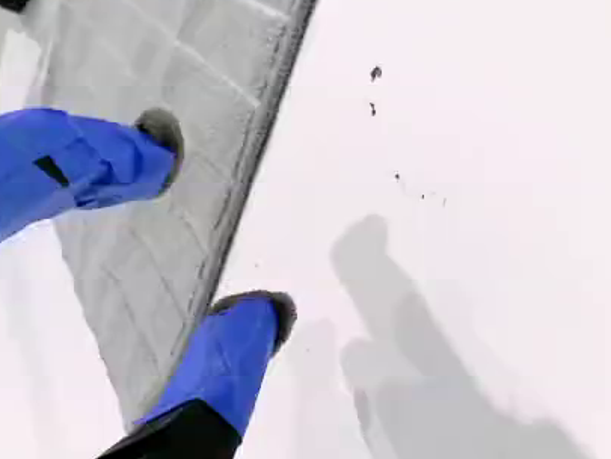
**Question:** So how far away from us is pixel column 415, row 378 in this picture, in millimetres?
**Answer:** Roughly 135 millimetres.

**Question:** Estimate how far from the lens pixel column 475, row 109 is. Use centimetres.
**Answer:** Roughly 13.3 centimetres.

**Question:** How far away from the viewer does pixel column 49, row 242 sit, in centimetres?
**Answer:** Roughly 39.1 centimetres.

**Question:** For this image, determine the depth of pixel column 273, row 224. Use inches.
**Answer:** Roughly 7.4 inches.

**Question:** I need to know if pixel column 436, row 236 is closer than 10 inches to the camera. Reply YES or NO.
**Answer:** YES.

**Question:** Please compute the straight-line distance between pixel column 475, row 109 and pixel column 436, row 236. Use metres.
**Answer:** Roughly 0.026 metres.

